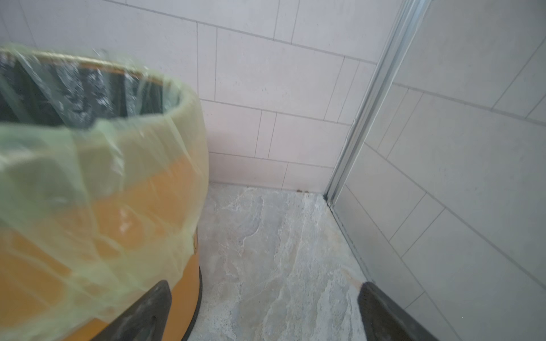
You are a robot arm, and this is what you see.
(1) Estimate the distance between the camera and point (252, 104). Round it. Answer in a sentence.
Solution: The depth at point (252, 104) is 18 in.
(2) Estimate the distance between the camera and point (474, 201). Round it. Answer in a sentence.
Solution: The depth at point (474, 201) is 10 in.
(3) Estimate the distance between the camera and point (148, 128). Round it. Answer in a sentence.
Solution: The depth at point (148, 128) is 4 in.
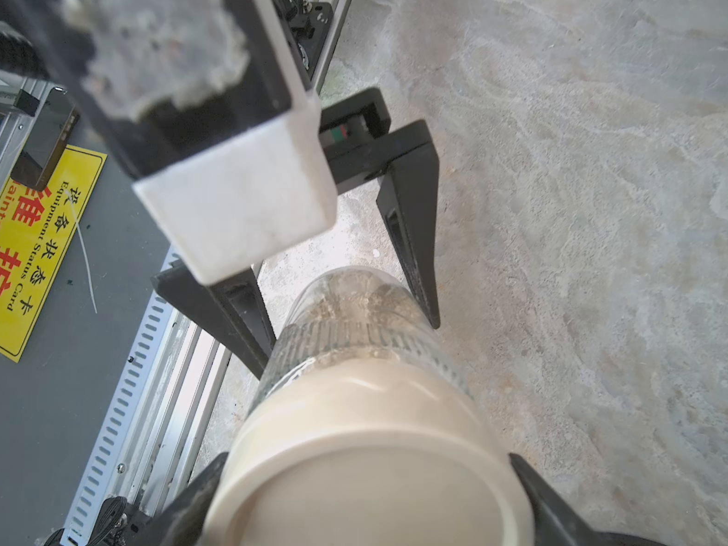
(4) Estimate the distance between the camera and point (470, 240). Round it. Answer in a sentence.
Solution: The depth at point (470, 240) is 13 in.
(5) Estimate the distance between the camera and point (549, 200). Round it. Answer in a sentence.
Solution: The depth at point (549, 200) is 12 in.
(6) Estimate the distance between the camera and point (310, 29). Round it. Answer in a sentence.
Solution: The depth at point (310, 29) is 17 in.
